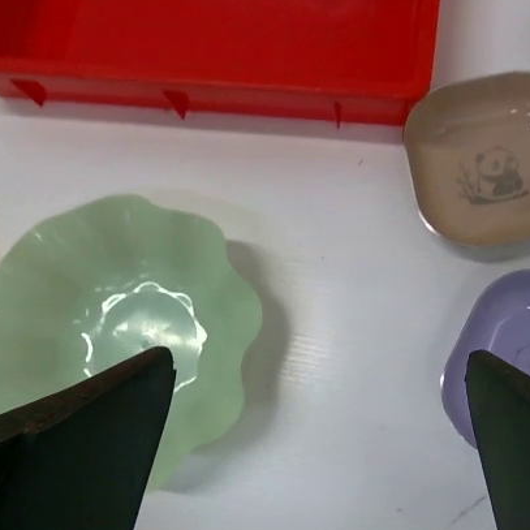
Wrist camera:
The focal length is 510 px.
Horizontally, the pale-green scalloped plate near (x=121, y=275) is offset from the gripper to the left.
Lining my fingers up with the red plastic bin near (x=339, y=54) takes a sideways move of 5 millimeters right.
The approach-axis offset between the TCP and the red plastic bin is 393 millimeters.
The side offset from the fingertips to the brown dish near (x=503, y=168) works out to 146 millimeters right.
The camera is separated from the pale-green scalloped plate near (x=121, y=275) by 447 millimeters.
